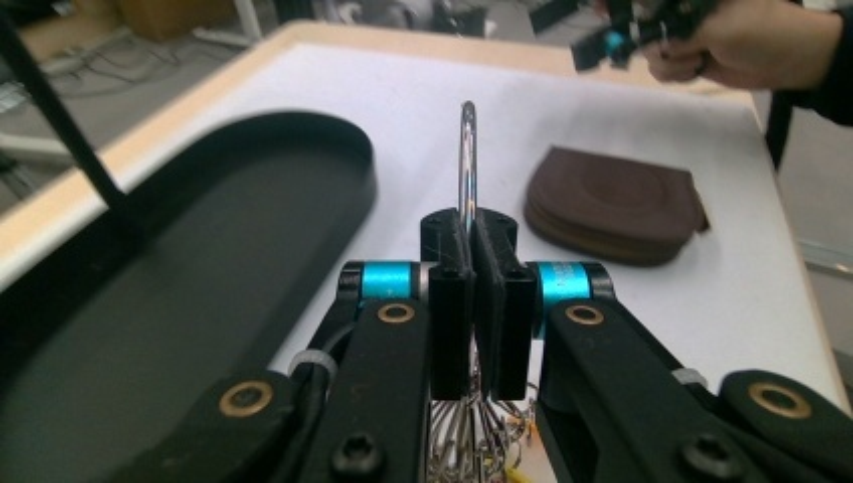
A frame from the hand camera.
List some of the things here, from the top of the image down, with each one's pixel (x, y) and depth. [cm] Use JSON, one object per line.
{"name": "brown leather pouch", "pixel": [600, 206], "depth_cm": 27.5}
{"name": "black oval tray", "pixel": [109, 341], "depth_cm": 24.9}

